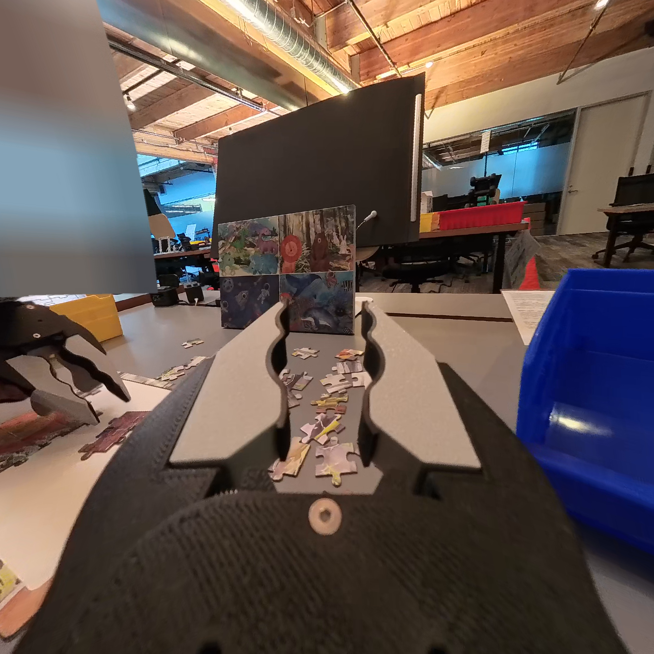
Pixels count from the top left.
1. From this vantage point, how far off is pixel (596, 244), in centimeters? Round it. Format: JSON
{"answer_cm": 470}
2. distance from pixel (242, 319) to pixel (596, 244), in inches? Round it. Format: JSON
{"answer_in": 255}
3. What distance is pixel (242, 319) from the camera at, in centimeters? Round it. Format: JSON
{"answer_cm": 57}
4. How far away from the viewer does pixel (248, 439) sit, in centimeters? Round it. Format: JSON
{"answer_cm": 7}
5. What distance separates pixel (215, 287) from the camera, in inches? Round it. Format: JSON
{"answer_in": 113}
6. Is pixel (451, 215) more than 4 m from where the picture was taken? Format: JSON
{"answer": false}
